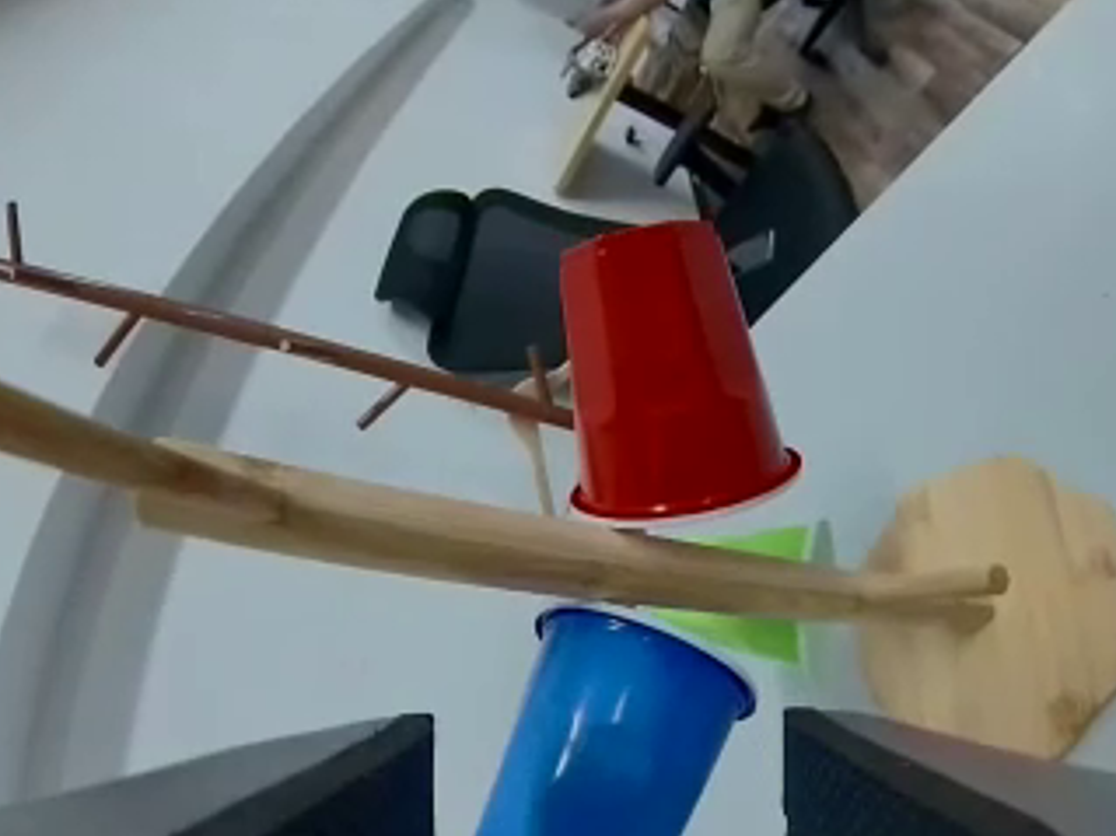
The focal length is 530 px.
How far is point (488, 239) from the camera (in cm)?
119.1
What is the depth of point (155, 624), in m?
0.607
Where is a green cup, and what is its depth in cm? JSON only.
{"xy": [750, 634], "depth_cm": 21.0}
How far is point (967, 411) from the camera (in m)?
0.267
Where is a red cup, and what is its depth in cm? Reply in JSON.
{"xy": [673, 407], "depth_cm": 13.0}
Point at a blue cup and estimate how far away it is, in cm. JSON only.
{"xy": [627, 718], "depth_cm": 11.3}
